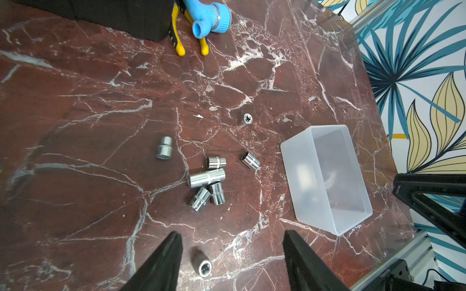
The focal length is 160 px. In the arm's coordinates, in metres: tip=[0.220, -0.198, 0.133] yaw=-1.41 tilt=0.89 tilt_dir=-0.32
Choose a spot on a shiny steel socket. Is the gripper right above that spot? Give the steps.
Shiny steel socket: at (198, 180)
Going straight down, the gripper lands at: (181, 216)
Offset right in the picture ≈ 0.013 m
Offset up in the picture ≈ 0.040 m
Picture right, in the arm's axes = (cos(yaw), sin(yaw)) = (cos(-1.41), sin(-1.41)) = (0.160, -0.987)
Picture up, in the arm's axes = (-sin(yaw), cos(yaw)) = (0.987, 0.160)
Move = offset right × picture right + offset up × picture up = 0.013 × (0.160, -0.987) + 0.040 × (0.987, 0.160) = (0.042, -0.006) m
New position = tip + move = (0.220, -0.198) + (0.042, -0.006) = (0.262, -0.204) m
Length of the move = √(0.042² + (-0.006)²) = 0.042 m
Lined up (within 0.02 m)? 0.042 ≥ 0.02, so no
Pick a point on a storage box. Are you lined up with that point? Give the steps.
Storage box: at (334, 199)
Going straight down, the gripper lands at: (181, 216)
Offset right in the picture ≈ 0.282 m
Offset up in the picture ≈ 0.016 m
Picture right, in the arm's axes = (cos(yaw), sin(yaw)) = (cos(-1.41), sin(-1.41)) = (0.160, -0.987)
Picture up, in the arm's axes = (-sin(yaw), cos(yaw)) = (0.987, 0.160)
Move = offset right × picture right + offset up × picture up = 0.282 × (0.160, -0.987) + 0.016 × (0.987, 0.160) = (0.061, -0.276) m
New position = tip + move = (0.220, -0.198) + (0.061, -0.276) = (0.281, -0.474) m
Length of the move = √(0.061² + (-0.276)²) = 0.283 m
Lined up (within 0.02 m)? 0.283 ≥ 0.02, so no
